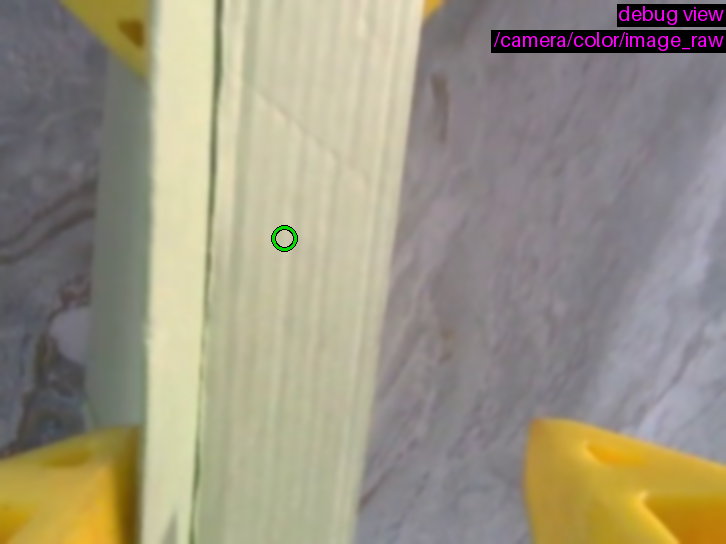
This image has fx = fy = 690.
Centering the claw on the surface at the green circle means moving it 0.7 cm to the left and 2.6 cm up.
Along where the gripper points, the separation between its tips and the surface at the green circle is 1.5 cm.
